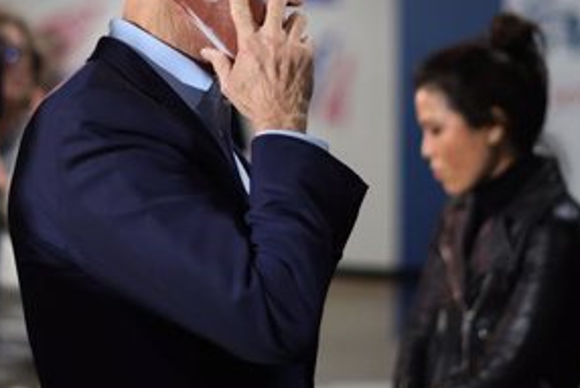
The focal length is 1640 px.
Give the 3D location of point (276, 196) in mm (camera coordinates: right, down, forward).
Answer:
(-13, 2, 1653)

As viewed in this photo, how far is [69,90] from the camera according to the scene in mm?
1777

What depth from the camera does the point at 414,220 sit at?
7.16 meters

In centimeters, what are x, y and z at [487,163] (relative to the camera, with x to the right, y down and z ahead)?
(37, -6, 307)

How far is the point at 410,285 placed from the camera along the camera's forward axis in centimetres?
693

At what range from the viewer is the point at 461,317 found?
3.03m

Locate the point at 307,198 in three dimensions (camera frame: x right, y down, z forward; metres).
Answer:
(0.02, 0.00, 1.66)

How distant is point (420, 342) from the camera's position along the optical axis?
10.4ft

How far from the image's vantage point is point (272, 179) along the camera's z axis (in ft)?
5.45

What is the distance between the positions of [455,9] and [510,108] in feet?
13.3

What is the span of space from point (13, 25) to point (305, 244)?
10.1 ft

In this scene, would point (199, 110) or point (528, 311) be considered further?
point (528, 311)

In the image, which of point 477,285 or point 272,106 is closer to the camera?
point 272,106

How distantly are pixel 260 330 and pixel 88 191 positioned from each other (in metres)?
0.23

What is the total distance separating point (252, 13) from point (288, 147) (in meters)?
0.18

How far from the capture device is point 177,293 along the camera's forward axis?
1.63m

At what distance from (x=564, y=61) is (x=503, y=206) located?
4318mm

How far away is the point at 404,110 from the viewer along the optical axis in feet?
22.1

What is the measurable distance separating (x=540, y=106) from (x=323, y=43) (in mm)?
9287

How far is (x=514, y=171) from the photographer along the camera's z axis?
306cm
